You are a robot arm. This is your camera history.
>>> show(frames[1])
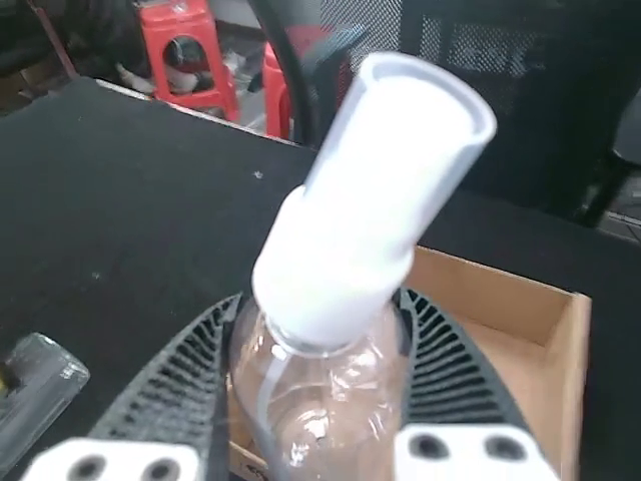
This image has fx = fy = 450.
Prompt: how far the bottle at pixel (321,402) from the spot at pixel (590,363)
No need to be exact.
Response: Approx. 0.24m

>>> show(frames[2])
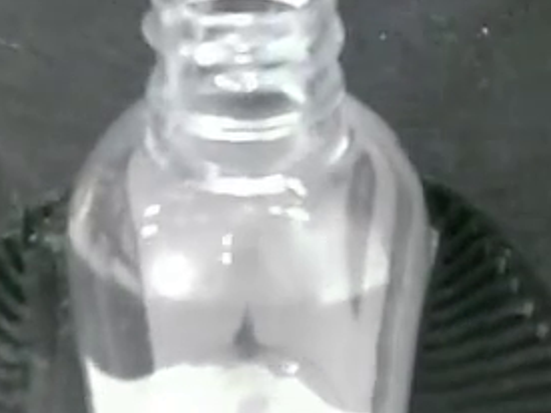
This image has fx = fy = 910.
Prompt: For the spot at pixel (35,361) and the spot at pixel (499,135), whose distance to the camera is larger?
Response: The spot at pixel (499,135)

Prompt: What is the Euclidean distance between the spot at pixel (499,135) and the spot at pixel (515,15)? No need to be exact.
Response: Approx. 0.02m

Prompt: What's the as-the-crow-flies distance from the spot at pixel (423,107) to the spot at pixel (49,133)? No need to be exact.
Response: Approx. 0.07m

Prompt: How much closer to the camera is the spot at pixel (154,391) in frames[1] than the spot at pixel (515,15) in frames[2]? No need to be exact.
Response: 0.06m

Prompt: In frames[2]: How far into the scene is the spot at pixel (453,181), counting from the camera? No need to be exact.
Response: Approx. 0.17m

